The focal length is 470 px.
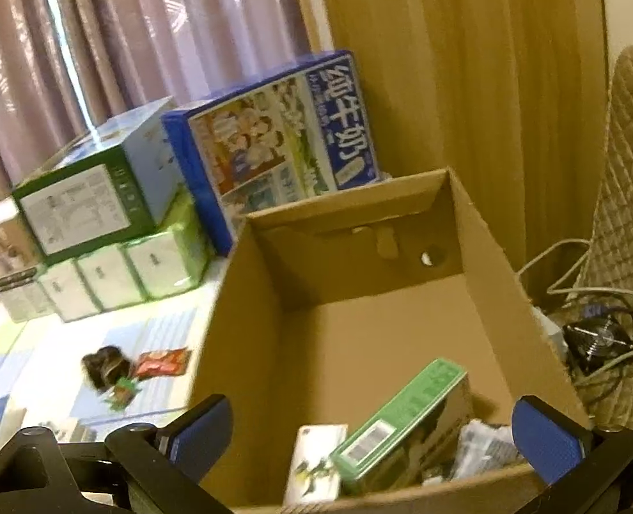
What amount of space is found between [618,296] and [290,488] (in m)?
0.711

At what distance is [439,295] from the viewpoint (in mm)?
500

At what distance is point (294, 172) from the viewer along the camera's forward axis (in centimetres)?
67.4

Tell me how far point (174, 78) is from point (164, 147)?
93.9 cm

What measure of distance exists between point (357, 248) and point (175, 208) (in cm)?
30.2

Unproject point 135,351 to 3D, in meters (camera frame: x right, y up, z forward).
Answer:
(-0.230, -0.115, 0.567)

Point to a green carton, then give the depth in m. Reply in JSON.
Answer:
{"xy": [406, 426], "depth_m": 0.304}

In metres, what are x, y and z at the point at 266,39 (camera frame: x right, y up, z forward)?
(-0.178, 0.712, 1.456)

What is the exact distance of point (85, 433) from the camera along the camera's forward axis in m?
0.453

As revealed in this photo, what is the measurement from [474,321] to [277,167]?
1.138ft

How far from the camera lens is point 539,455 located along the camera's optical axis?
0.323ft

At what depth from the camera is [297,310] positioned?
1.780ft

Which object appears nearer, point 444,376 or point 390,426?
point 390,426

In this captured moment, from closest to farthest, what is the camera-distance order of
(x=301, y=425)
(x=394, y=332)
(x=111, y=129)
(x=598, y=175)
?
1. (x=301, y=425)
2. (x=394, y=332)
3. (x=111, y=129)
4. (x=598, y=175)

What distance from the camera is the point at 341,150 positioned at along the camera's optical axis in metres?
0.715

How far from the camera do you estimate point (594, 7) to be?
0.680 m

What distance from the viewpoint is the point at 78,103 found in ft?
4.807

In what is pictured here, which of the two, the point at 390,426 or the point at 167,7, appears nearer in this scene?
the point at 390,426
